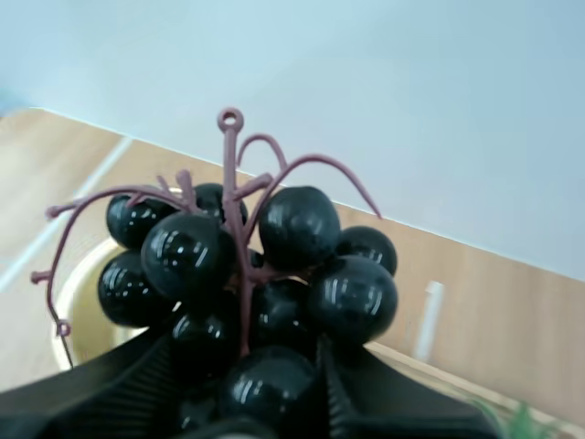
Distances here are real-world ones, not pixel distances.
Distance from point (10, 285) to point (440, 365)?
approximately 46.6 cm
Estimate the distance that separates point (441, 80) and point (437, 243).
approximately 20.2 cm
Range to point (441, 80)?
approximately 25.5 cm
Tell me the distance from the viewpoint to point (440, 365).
approximately 33.3 cm
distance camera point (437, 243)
approximately 40.2 cm
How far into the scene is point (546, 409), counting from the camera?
approximately 31.0 cm
